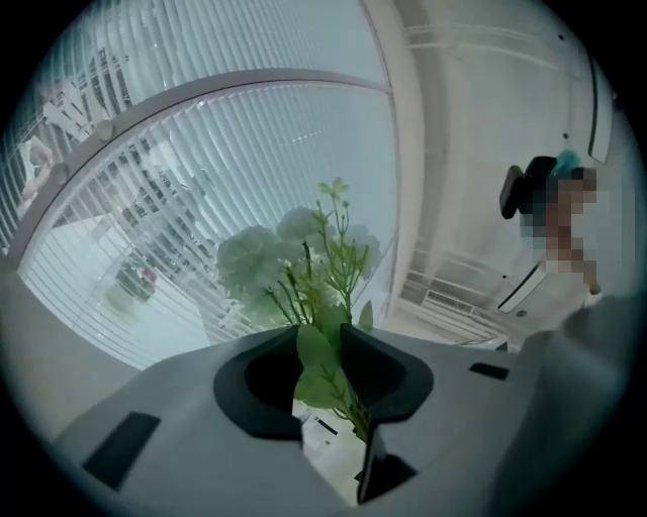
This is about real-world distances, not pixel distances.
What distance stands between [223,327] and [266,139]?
1.563ft

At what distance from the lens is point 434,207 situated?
2.043 m

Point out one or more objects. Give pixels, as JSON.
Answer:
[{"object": "flower heads", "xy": [293, 250]}, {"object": "green leaf", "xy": [314, 365]}]

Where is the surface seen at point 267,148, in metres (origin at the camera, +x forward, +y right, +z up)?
(0.293, -0.125, 0.245)

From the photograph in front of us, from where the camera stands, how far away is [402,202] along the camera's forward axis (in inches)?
48.76

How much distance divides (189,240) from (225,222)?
82 mm

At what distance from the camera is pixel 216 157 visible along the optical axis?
22.4 centimetres

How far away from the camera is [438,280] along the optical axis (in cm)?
276.4

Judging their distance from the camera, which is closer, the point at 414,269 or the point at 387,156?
the point at 387,156

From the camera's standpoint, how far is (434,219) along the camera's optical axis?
2158 mm

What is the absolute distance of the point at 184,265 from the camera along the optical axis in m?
0.240

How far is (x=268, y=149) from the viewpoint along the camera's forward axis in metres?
0.295

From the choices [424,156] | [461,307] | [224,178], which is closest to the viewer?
[224,178]

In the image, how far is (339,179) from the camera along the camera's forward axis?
482 millimetres

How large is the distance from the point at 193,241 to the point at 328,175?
421mm

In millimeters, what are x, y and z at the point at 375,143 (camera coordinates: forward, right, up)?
(631, 261, 559)

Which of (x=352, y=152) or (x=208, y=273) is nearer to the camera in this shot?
(x=208, y=273)

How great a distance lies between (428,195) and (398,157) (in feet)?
5.076
